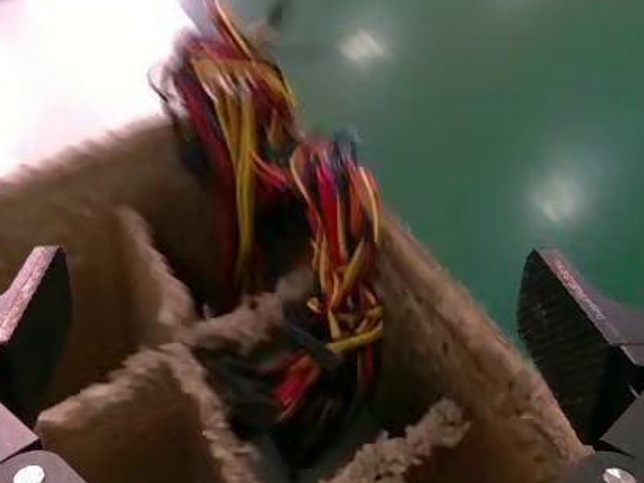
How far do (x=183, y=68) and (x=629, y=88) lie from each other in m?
1.58

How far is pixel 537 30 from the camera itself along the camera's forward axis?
5.970 ft

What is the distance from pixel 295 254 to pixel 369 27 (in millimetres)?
1606

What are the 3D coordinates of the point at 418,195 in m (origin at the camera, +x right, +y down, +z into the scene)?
(0.194, -0.095, 1.455)

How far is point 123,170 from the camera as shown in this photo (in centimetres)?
32.9

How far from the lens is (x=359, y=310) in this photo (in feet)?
0.98

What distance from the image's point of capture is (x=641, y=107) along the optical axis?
1.63 meters

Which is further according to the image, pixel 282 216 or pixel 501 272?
pixel 501 272

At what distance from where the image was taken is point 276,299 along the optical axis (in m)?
0.31

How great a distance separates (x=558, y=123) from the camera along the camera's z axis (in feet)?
5.25

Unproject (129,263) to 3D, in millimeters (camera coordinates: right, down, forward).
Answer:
(-101, 12, 350)

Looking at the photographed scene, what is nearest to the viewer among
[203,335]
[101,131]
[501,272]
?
[203,335]

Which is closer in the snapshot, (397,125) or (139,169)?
(139,169)

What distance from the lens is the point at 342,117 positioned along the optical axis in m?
1.61

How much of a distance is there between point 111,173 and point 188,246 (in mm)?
66

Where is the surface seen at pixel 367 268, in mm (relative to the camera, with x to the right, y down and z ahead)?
(19, 11, 299)

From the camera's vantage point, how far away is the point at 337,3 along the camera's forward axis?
6.282 ft

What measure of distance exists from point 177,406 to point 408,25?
66.63 inches

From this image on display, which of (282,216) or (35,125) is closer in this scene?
(282,216)

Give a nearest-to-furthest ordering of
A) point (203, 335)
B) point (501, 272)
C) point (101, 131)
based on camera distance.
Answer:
point (203, 335), point (101, 131), point (501, 272)

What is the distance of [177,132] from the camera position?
1.102ft

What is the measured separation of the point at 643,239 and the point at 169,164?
1.26 m

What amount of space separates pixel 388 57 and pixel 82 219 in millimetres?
1525
